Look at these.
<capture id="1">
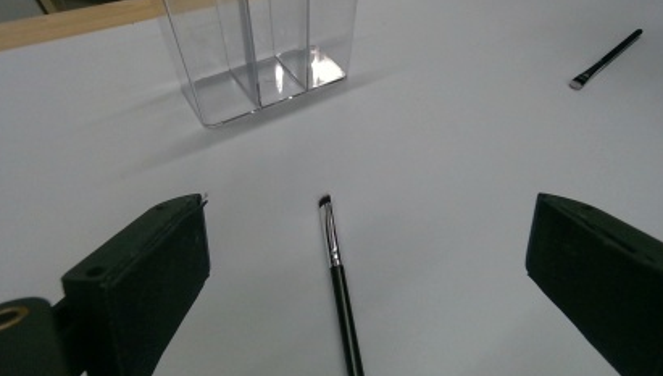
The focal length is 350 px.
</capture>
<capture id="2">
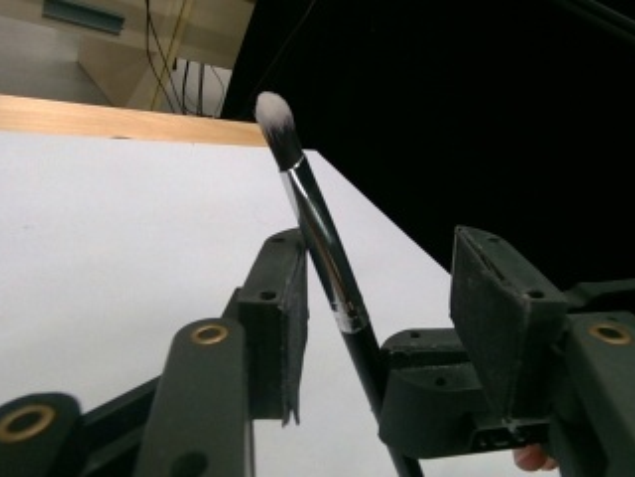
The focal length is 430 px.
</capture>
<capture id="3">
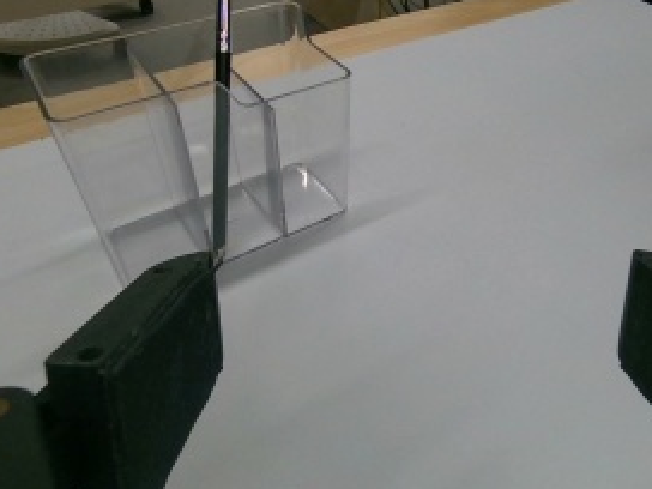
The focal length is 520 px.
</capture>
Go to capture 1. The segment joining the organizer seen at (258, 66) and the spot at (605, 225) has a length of 216 millimeters.
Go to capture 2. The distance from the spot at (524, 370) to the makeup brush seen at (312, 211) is 47 millimeters.
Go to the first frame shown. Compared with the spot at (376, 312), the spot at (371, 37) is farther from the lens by 157 millimeters.
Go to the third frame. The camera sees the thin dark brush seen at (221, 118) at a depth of 222 millimeters.
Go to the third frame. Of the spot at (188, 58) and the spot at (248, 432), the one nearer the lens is the spot at (248, 432).
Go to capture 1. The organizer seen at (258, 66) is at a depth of 237 millimeters.
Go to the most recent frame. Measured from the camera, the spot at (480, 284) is 263 millimeters away.
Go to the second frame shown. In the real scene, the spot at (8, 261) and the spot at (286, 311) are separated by 240 millimeters, point to point.
